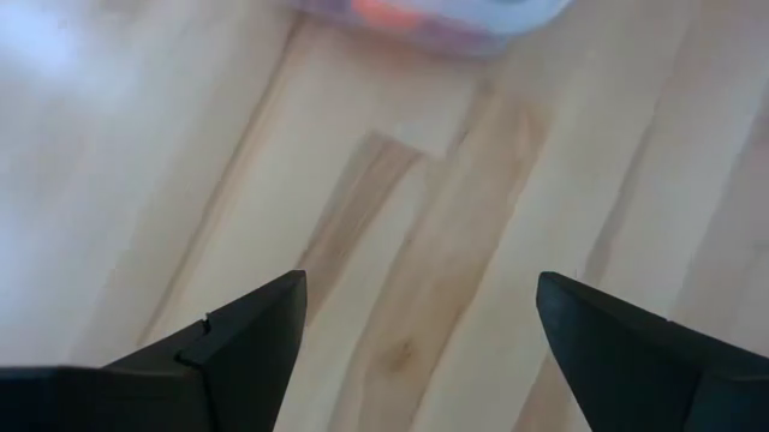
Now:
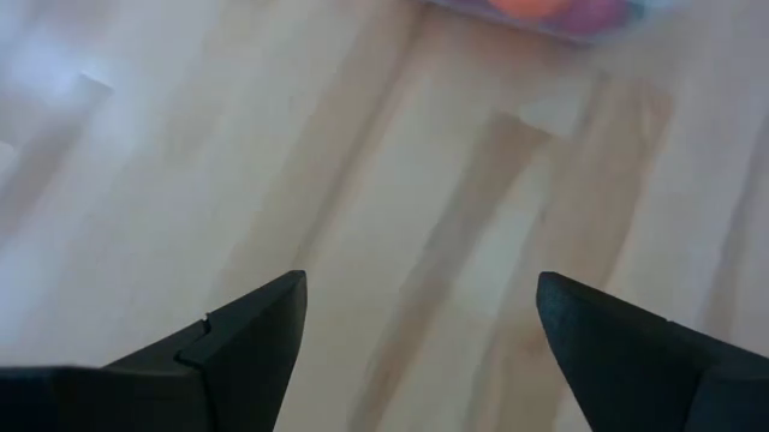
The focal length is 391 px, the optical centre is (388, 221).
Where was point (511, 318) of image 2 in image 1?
[376, 334]
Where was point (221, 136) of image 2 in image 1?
[95, 151]
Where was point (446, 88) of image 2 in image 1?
[322, 101]
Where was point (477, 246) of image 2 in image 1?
[347, 265]
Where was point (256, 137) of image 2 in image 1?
[131, 153]
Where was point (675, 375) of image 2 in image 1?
on the gripper
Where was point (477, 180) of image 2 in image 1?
[350, 198]
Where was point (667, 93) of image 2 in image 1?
[548, 107]
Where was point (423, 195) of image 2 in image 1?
[296, 213]
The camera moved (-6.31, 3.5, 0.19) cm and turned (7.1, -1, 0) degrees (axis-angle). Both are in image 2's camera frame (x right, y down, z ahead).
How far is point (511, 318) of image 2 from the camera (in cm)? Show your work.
Same point in image 1: (376, 334)
Lens distortion: small
With the camera's turn undone = (376, 334) rotated by (-7.1, 1, 0) degrees = (382, 389)
Shift in x = 382 - 511 = -129 px
Pixels from centre = 382 - 388 = -6 px
Depth = (focal length · move right - pixels from centre · move ahead) / shift = (391 · (-6.31) - (-6) · 0.19) / (-129) = (-2467.21 - (-1.14)) / (-129) = -2466.07 / (-129) = 19.1 cm
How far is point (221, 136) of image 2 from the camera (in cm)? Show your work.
Same point in image 1: (95, 151)
Lens distortion: small
With the camera's turn undone = (95, 151) rotated by (-7.1, 1, 0) degrees = (110, 201)
Shift in x = 110 - 221 = -111 px
Pixels from centre = 110 - 388 = -278 px
Depth = (focal length · move right - pixels from centre · move ahead) / shift = (391 · (-6.31) - (-278) · 0.19) / (-111) = (-2467.21 - (-52.82)) / (-111) = -2414.39 / (-111) = 21.8 cm
